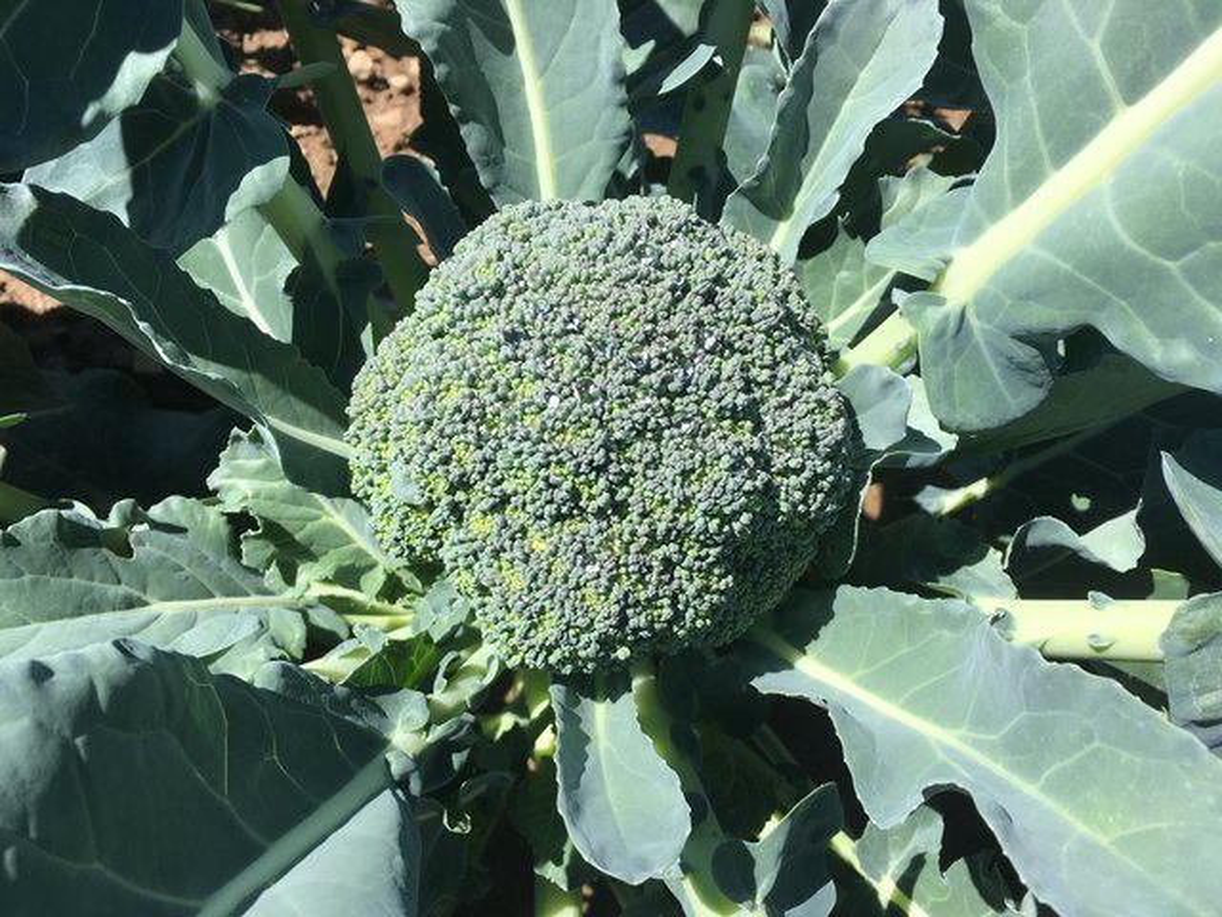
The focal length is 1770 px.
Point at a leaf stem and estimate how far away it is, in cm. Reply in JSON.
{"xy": [1083, 625], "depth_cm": 56.6}
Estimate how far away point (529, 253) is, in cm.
55.8
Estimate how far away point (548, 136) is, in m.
0.603
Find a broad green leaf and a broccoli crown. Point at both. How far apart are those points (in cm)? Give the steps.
Broad green leaf: pixel (178, 161), depth ≈ 58.9 cm
Broccoli crown: pixel (606, 432), depth ≈ 54.2 cm
Gap across the image ≈ 16.9 cm
Depth gap = 58.9 - 54.2 = 4.7 cm
Total distance = sqrt(gap across the image^2 + depth gap^2) = sqrt(16.9^2 + 4.7^2) = 17.5 cm
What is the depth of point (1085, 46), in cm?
52.2
